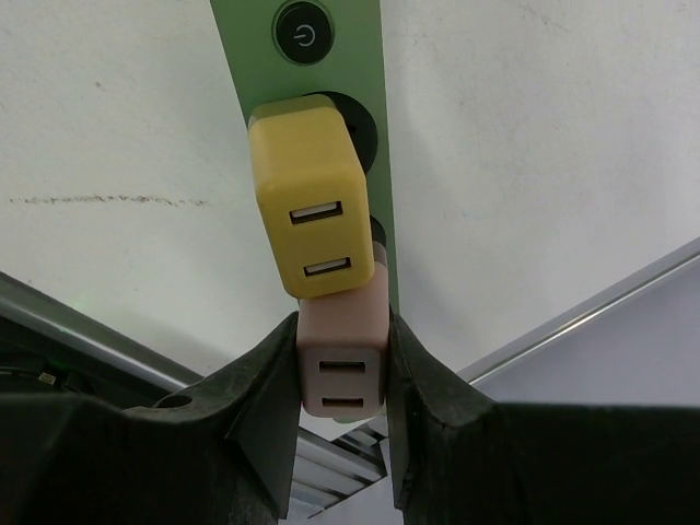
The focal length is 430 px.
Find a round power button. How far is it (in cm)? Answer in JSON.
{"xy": [302, 27], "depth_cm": 11.7}
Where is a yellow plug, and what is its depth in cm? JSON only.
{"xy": [307, 170], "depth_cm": 9.9}
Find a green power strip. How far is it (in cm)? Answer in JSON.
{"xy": [334, 35], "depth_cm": 12.1}
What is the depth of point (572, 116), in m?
0.194
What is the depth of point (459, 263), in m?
0.243
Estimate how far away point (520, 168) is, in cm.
20.8
